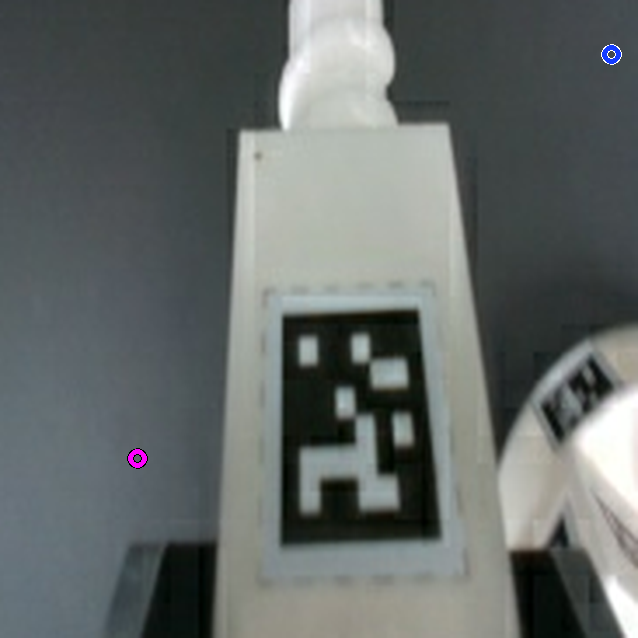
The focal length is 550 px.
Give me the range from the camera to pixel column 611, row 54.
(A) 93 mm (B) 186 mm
(B)
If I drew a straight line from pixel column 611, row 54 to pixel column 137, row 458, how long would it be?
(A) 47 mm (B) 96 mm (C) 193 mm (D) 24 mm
(C)
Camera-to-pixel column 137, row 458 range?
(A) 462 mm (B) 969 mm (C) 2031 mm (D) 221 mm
(D)
